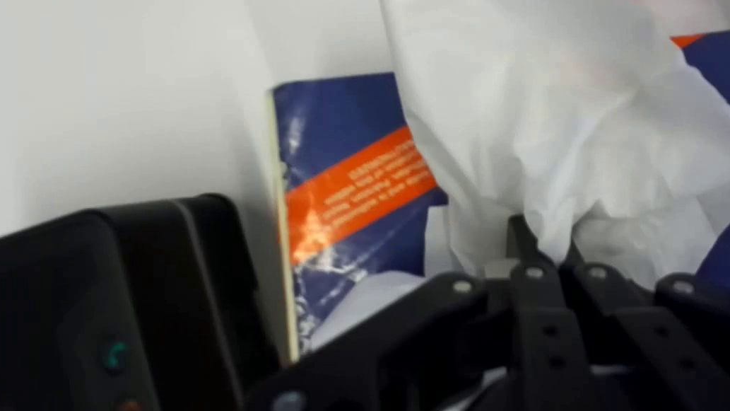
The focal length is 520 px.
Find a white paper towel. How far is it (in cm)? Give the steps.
Location: (572, 127)
Edges: (403, 106), (729, 106)
Span in pixels = 729 - 403 = 326 px
True span: about 9.5 cm
Distance = focal length * true span / span in pixels = 520 * 9.5 / 326 = 15.2 cm
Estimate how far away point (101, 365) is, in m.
0.174
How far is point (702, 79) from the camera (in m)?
0.153
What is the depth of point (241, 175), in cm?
23.8
